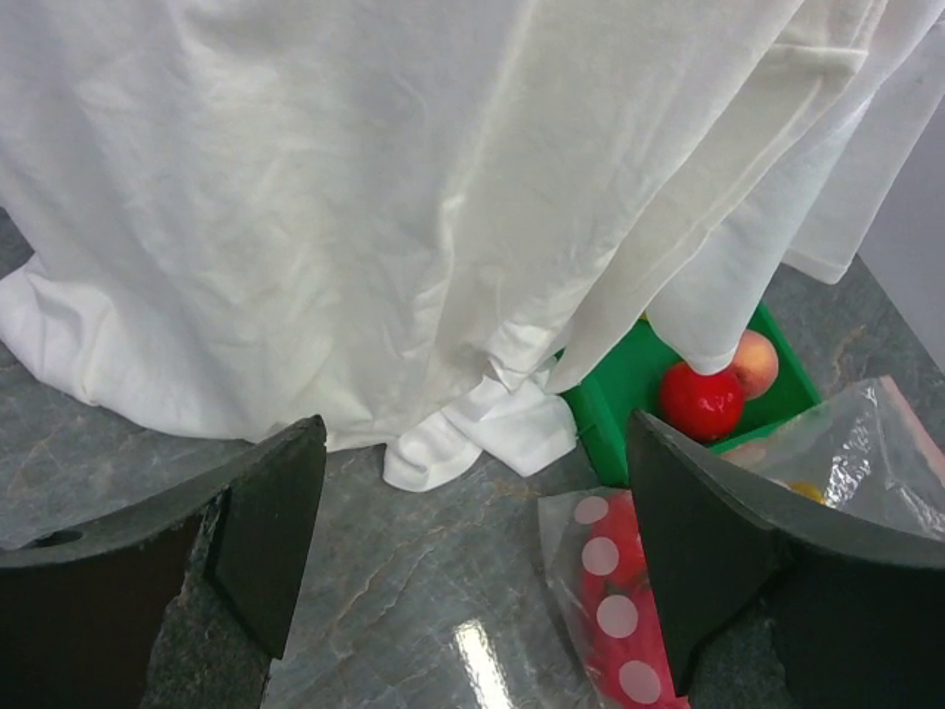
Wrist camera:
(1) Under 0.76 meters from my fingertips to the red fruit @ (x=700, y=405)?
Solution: yes
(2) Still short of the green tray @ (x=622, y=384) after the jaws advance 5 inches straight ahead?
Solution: yes
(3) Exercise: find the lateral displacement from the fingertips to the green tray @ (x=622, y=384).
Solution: right 13.9 centimeters
